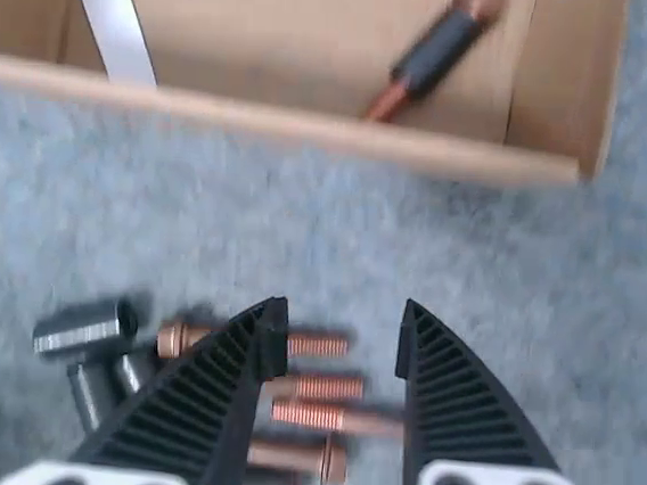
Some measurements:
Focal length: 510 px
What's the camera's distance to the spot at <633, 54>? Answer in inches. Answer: 8.1 inches, roughly.
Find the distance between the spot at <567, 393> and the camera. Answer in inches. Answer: 8.5 inches, roughly.
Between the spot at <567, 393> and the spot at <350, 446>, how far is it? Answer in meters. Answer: ~0.094 meters
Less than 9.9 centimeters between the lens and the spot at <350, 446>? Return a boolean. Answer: false
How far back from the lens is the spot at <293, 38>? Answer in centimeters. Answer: Close to 20.5 centimeters.
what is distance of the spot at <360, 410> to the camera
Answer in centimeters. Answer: 21.3 centimeters, roughly.
